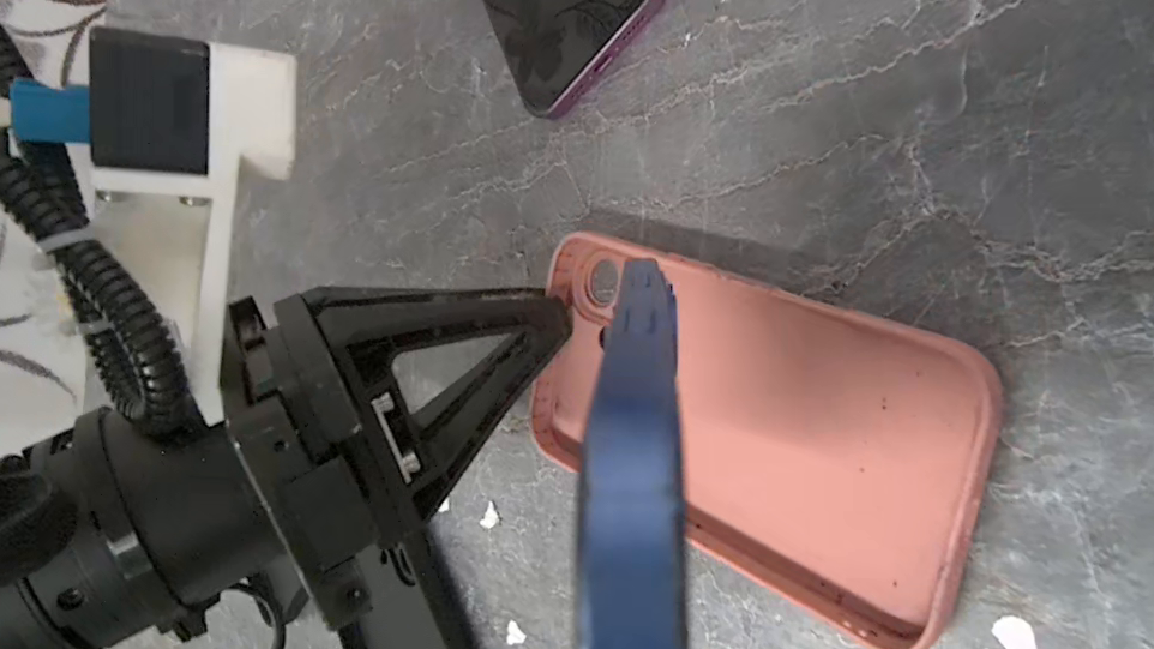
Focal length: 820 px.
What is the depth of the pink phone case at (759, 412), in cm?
22.3
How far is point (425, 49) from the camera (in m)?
0.344
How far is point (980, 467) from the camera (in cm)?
19.2
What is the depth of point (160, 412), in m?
0.213
